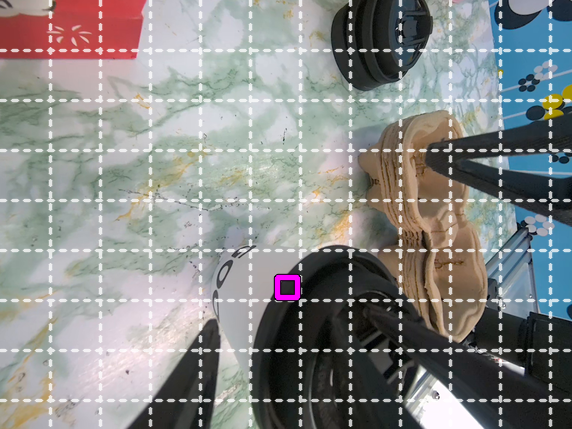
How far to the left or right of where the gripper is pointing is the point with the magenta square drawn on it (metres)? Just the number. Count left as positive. -0.007
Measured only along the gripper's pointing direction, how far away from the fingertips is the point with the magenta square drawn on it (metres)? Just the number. 0.016
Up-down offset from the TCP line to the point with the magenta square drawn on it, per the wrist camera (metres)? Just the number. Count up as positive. 0.005
